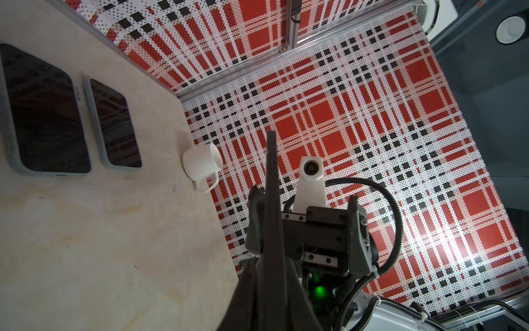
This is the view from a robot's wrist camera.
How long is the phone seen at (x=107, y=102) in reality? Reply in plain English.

Roughly 0.148 m.

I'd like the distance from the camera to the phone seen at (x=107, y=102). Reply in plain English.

Approximately 0.322 m.

